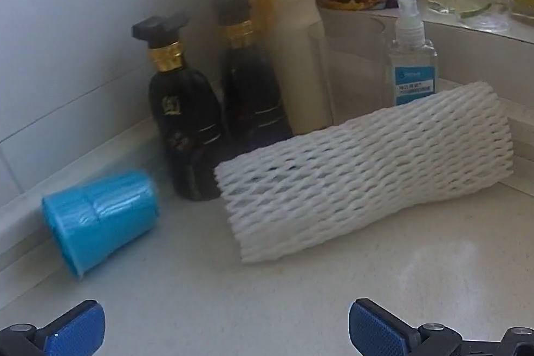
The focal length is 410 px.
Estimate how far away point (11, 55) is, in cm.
24.5
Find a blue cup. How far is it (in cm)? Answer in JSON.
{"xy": [92, 220], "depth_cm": 26.7}
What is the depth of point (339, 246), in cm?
25.8
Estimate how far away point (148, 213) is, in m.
0.297
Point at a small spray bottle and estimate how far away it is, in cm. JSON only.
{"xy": [411, 76], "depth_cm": 26.7}
